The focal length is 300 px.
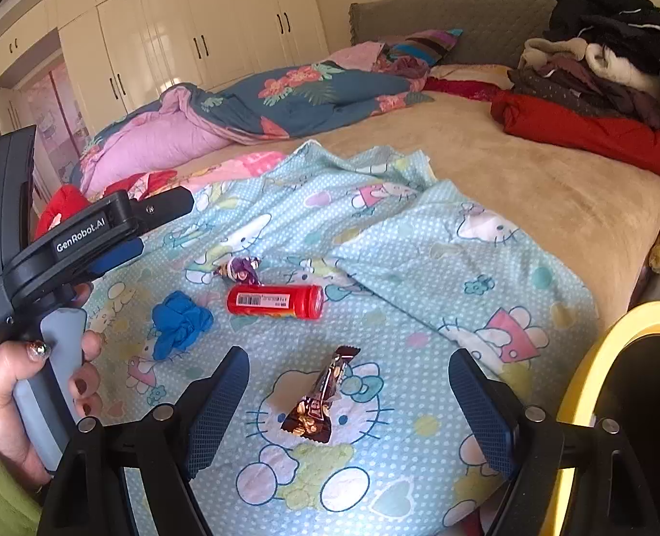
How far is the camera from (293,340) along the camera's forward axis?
251 mm

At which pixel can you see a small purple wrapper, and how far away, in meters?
(238, 267), 0.307 meters

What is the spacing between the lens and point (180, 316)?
11.15 inches

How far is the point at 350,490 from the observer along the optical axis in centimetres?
15.0

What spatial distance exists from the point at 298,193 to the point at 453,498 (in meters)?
0.387

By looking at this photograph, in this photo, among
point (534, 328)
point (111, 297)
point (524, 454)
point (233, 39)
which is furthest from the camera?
point (233, 39)

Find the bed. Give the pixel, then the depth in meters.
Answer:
(535,185), 0.366 meters

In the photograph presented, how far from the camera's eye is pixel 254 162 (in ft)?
1.938

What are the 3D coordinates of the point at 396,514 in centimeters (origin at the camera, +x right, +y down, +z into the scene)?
(4.0, 16.0, 13.9)

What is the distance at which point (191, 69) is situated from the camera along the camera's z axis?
6.427 ft

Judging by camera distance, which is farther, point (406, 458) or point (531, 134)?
point (531, 134)

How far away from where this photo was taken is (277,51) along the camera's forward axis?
222.7 cm

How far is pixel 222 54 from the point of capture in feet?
6.602

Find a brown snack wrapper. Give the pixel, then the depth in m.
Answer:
(320, 398), 0.188 m

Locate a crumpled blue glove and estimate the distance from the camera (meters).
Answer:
(180, 323), 0.280 meters

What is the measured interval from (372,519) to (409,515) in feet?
0.082

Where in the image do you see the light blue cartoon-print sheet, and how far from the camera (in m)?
(472, 267), 0.254 m

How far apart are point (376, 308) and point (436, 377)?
0.277 ft

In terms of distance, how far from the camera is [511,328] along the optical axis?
0.199 metres

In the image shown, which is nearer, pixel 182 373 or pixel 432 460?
pixel 432 460

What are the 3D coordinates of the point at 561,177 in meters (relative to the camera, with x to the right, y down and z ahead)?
(0.384, -0.156, 0.368)

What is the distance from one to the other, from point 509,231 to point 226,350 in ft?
0.999

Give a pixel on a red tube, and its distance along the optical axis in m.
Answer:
[277, 301], 0.261 m
